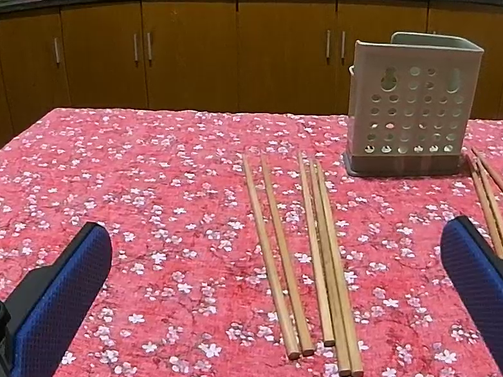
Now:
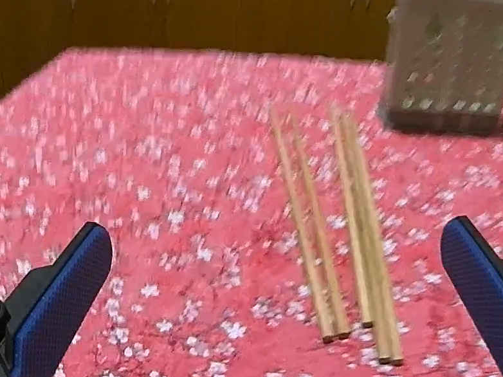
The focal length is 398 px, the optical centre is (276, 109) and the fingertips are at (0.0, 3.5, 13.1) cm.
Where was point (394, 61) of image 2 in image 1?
[355, 112]
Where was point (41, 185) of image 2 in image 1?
[36, 229]
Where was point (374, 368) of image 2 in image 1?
out of view
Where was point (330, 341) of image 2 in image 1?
[297, 358]
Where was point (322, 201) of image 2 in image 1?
[290, 240]
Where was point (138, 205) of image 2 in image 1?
[125, 247]
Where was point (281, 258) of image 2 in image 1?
[252, 290]
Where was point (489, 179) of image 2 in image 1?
[447, 214]
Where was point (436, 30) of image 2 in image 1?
[392, 81]
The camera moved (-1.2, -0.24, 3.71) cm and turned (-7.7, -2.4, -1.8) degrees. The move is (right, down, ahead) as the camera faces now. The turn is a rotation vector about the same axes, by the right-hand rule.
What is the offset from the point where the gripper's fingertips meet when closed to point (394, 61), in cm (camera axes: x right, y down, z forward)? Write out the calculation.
Same point in image 1: (355, 112)
Lens distortion: too large to triangulate
Depth ≈ 35.3 cm
Right of the camera ≈ 10.8 cm
Down from the camera ≈ -4.4 cm
From the fingertips = (right, down, depth) - fingertips = (10.8, -4.4, 35.3) - (0.0, 3.5, 13.1) = (10.8, -7.9, 22.2) cm
Would closing now pinch that exact spot? no
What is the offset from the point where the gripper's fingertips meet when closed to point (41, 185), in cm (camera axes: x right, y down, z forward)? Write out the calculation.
Same point in image 1: (36, 229)
Lens distortion: too large to triangulate
Depth ≈ 28.4 cm
Right of the camera ≈ -19.5 cm
Down from the camera ≈ 6.3 cm
From the fingertips = (right, down, depth) - fingertips = (-19.5, 6.3, 28.4) - (0.0, 3.5, 13.1) = (-19.5, 2.8, 15.3) cm
Would closing now pinch that exact spot? no
